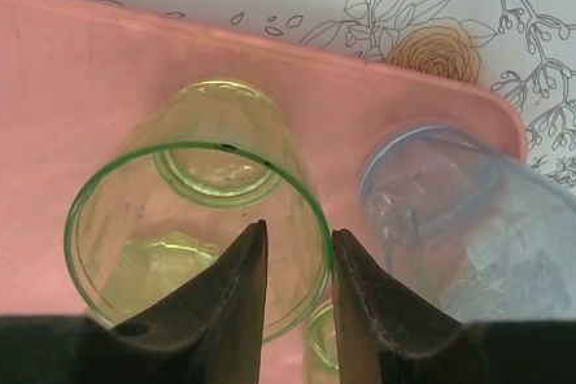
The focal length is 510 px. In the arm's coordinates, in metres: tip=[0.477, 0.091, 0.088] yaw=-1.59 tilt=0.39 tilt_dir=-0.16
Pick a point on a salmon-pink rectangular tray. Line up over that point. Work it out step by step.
Salmon-pink rectangular tray: at (18, 83)
Going straight down, the gripper lands at: (291, 144)
Gap right in the picture ~ -0.104 m
Gap up in the picture ~ 0.027 m
Picture right, in the arm's axes = (cos(yaw), sin(yaw)) = (cos(-1.59), sin(-1.59)) = (-0.019, -1.000)
Picture up, in the arm's axes = (-sin(yaw), cos(yaw)) = (1.000, -0.019)
Move = gap right * picture right + gap up * picture up = -0.104 * (-0.019, -1.000) + 0.027 * (1.000, -0.019) = (0.029, 0.103) m
Target = tip + move = (0.477, 0.091) + (0.029, 0.103) = (0.506, 0.194) m
Distance to move = sqrt(0.029**2 + 0.103**2) = 0.107 m
Already lined up (within 0.02 m)? 0.107 >= 0.02, so no
